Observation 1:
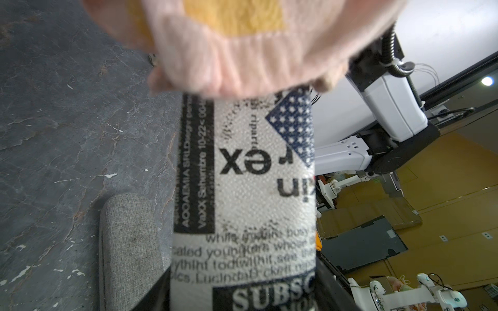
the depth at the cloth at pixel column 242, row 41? The cloth at pixel column 242, row 41 is at a depth of 0.051 m.
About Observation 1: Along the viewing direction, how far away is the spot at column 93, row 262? The estimated depth of the spot at column 93, row 262 from the camera is 0.204 m.
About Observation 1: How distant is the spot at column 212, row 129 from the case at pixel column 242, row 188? In the real scene, the case at pixel column 242, row 188 and the spot at column 212, row 129 are separated by 0.024 m, point to point.
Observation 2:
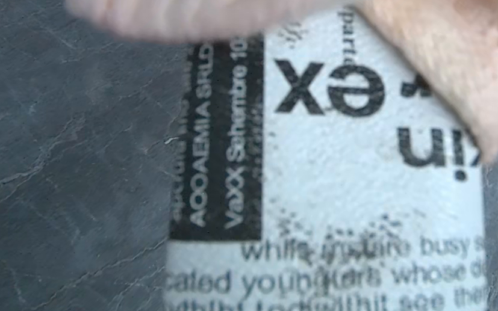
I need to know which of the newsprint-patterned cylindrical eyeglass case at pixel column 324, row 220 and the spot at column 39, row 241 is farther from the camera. Of the newsprint-patterned cylindrical eyeglass case at pixel column 324, row 220 and the spot at column 39, row 241, the one sitting further away is the spot at column 39, row 241.
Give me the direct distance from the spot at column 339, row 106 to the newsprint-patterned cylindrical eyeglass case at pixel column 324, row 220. The distance separating the spot at column 339, row 106 and the newsprint-patterned cylindrical eyeglass case at pixel column 324, row 220 is roughly 0.019 m.
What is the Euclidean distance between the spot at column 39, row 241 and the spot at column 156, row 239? Going straight from the spot at column 39, row 241 to the spot at column 156, row 239 covers 0.050 m.
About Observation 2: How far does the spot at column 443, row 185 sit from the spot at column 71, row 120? Taking depth into account, the spot at column 71, row 120 and the spot at column 443, row 185 are 0.218 m apart.
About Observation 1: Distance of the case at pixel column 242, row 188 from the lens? In camera coordinates, the case at pixel column 242, row 188 has a depth of 0.067 m.
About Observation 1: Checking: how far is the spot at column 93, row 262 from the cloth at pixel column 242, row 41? The distance of the spot at column 93, row 262 from the cloth at pixel column 242, row 41 is about 0.279 m.
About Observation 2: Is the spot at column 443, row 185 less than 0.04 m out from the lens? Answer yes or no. No.
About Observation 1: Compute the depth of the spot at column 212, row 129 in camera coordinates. The camera is separated from the spot at column 212, row 129 by 0.066 m.
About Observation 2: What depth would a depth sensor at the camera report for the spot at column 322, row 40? From the lens, the spot at column 322, row 40 is about 0.074 m away.
